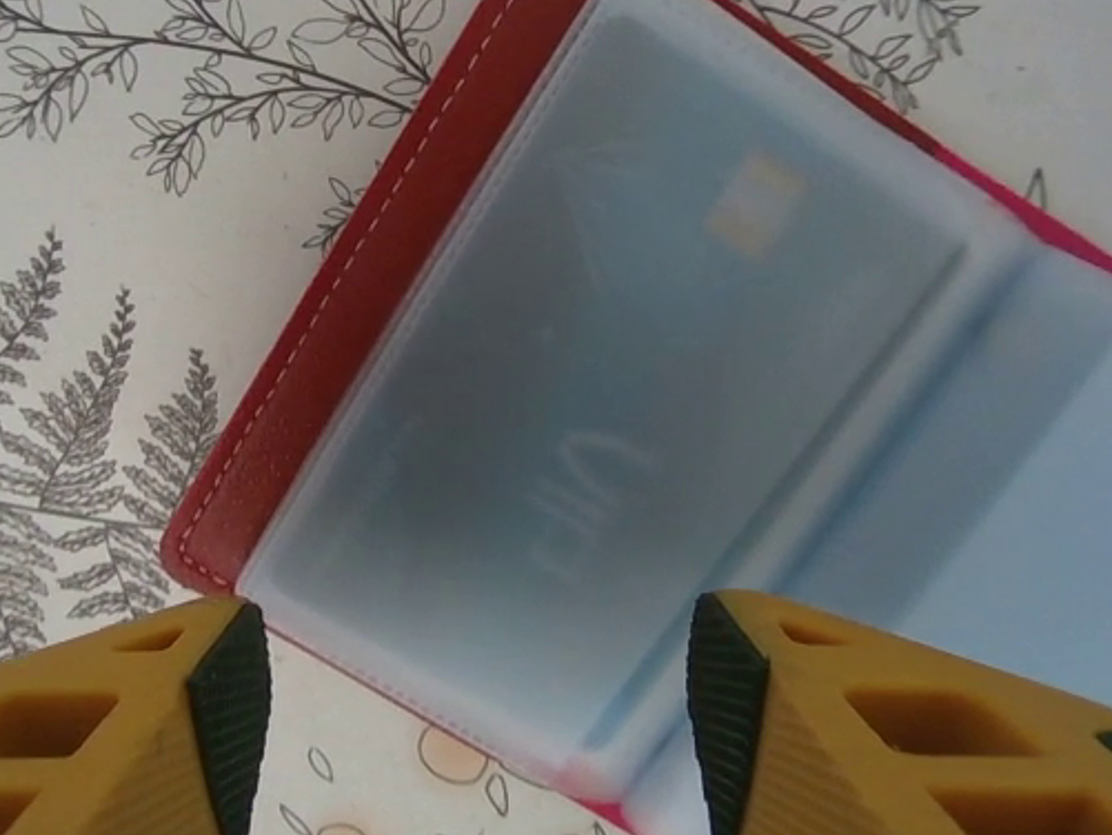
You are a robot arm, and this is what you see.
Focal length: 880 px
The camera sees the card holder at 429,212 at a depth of 0.113 m.
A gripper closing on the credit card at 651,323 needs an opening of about 0.056 m.
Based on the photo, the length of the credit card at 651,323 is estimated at 0.098 m.
